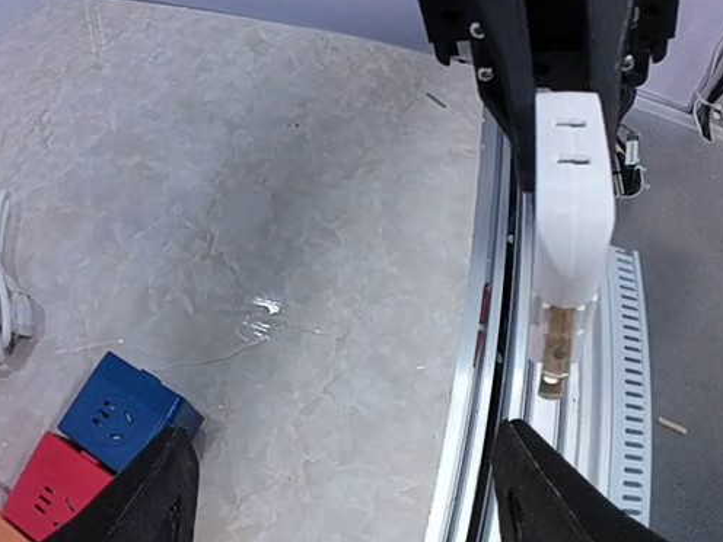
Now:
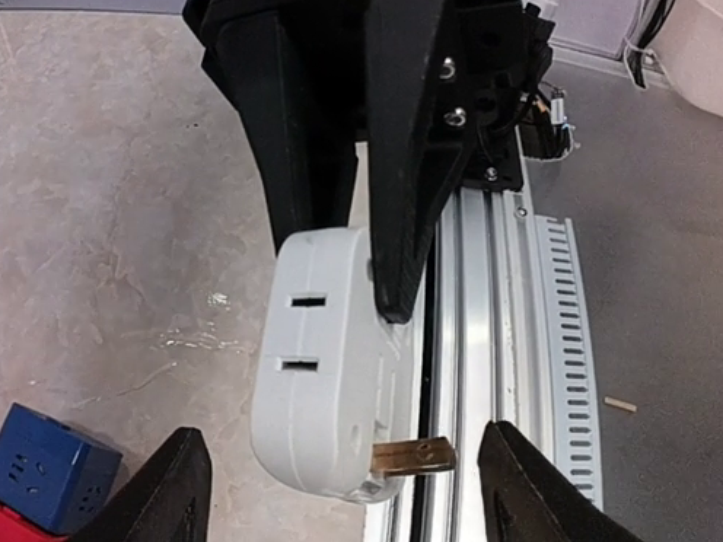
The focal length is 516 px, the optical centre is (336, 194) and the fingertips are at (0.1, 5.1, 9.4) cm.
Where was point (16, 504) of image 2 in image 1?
[95, 450]
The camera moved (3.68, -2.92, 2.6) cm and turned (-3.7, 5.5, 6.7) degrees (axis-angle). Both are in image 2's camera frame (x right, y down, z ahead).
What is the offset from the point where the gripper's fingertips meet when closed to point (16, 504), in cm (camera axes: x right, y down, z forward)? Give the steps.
Match in image 1: (95, 450)
Lens distortion: too large to triangulate
Depth ≈ 20.9 cm
Right of the camera ≈ -17.6 cm
Down from the camera ≈ 17.1 cm
From the fingertips = (right, down, depth) - fingertips = (-17.6, 17.1, 20.9) - (0.1, 5.1, 9.4) = (-17.7, 12.0, 11.5) cm
Would closing now pinch that exact spot? no
